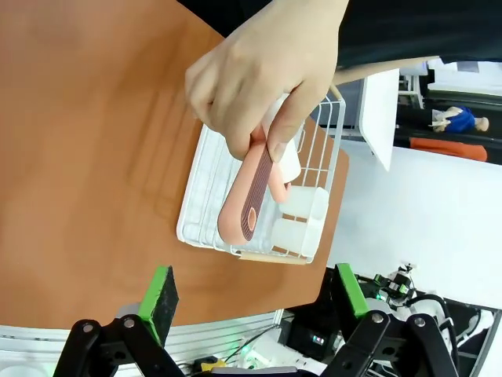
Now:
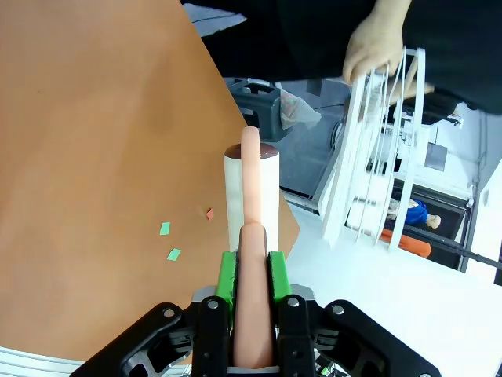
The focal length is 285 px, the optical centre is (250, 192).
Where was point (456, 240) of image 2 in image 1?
out of view
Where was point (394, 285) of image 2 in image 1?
[456, 194]
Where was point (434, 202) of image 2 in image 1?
[478, 105]
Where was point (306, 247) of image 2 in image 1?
[363, 177]
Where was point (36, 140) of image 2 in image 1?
[81, 140]
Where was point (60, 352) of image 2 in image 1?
hidden
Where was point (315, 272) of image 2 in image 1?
[378, 198]
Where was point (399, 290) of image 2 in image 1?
[462, 198]
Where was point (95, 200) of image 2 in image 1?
[147, 174]
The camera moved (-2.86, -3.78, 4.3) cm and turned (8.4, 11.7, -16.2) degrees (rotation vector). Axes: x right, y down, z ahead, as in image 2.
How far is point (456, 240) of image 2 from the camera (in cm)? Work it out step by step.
Same point in image 1: out of view, so can't triangulate
Estimated depth ≈ 388.6 cm
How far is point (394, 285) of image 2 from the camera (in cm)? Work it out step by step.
Same point in image 1: (456, 194)
Lens distortion: too large to triangulate
Estimated depth ≈ 153.3 cm
